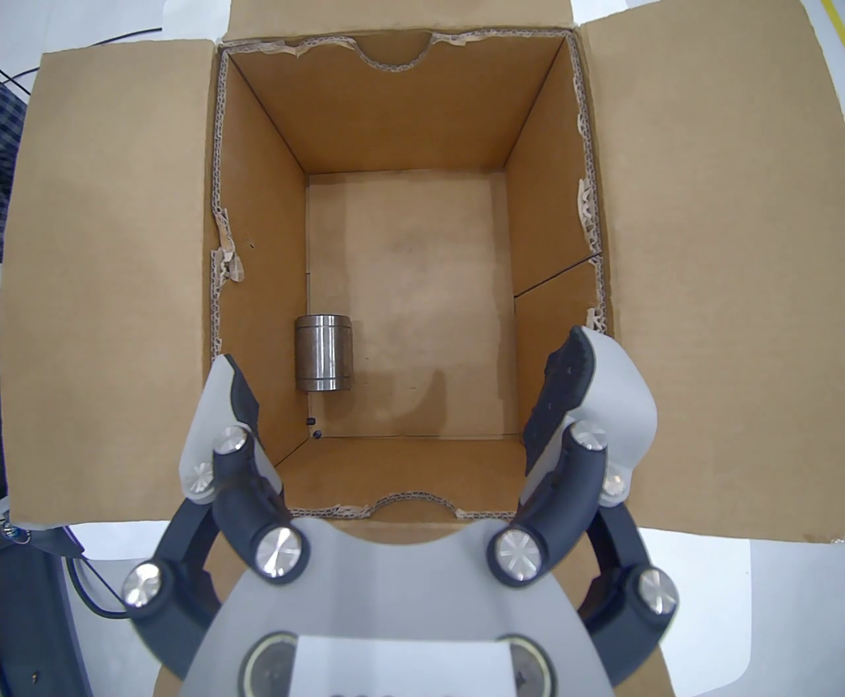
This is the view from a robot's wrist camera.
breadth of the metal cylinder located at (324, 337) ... 5 cm
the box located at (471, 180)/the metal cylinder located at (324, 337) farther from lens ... the box
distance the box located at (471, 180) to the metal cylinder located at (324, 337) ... 23 cm
